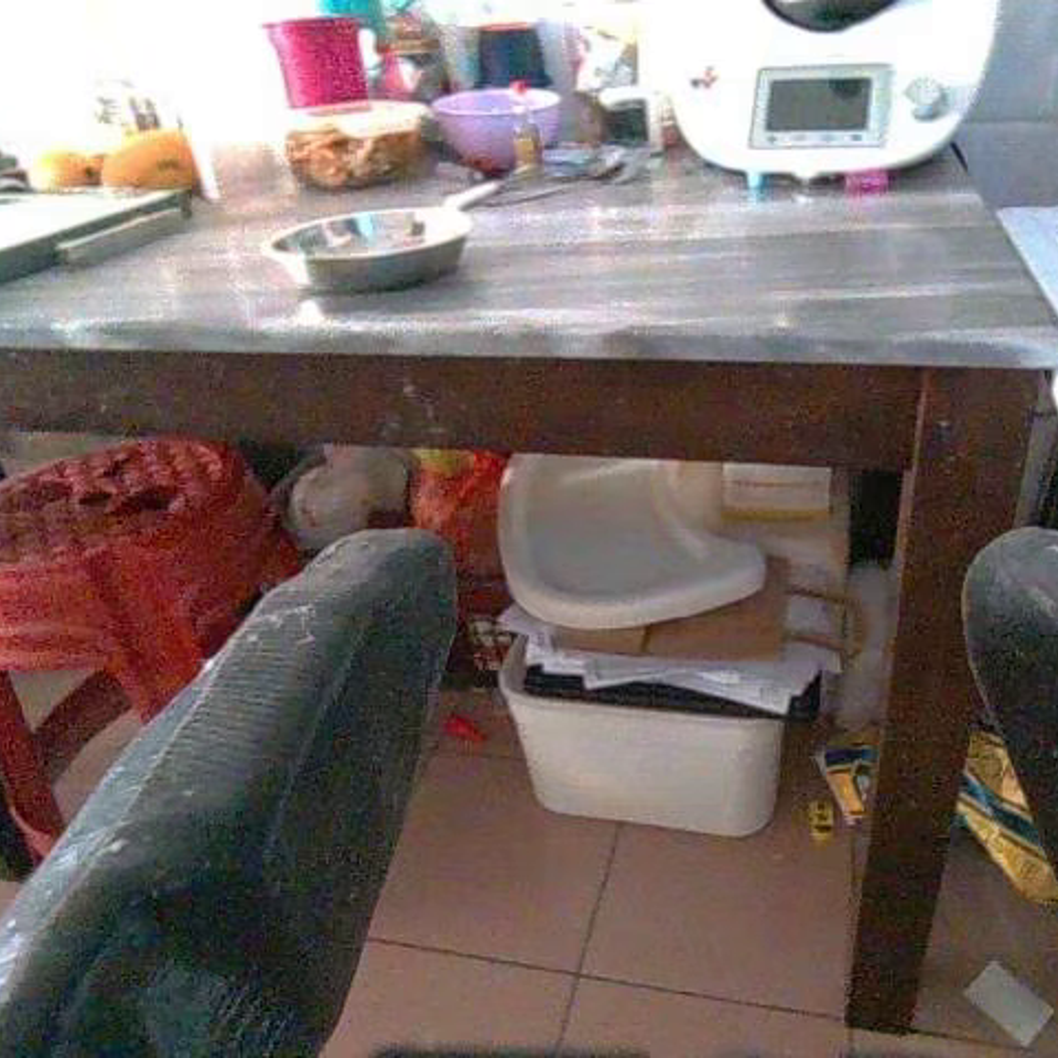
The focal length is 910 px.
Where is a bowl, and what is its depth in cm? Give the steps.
Pixel: (314, 258)
Endpoints: (272, 258), (463, 244)
Apparent size = sqrt((463 - 272)**2 + (258 - 244)**2) = 192 px
Real size ~ 12.4 cm
Depth = focal length * real size / apparent size = 910 * 12.4 / 192 = 58.8 cm
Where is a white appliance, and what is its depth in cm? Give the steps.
Pixel: (770, 93)
Endpoints: (662, 90), (977, 90)
Apparent size = 977 - 662 = 315 px
Real size ~ 27.5 cm
Depth = focal length * real size / apparent size = 910 * 27.5 / 315 = 79.4 cm
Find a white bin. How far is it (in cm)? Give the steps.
Pixel: (609, 761)
Endpoints: (514, 717), (774, 800)
Apparent size = sqrt((774 - 514)**2 + (800 - 717)**2) = 273 px
Real size ~ 31.3 cm
Depth = focal length * real size / apparent size = 910 * 31.3 / 273 = 104.3 cm
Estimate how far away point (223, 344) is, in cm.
54.1
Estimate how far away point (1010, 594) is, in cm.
9.1
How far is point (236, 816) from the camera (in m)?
0.057
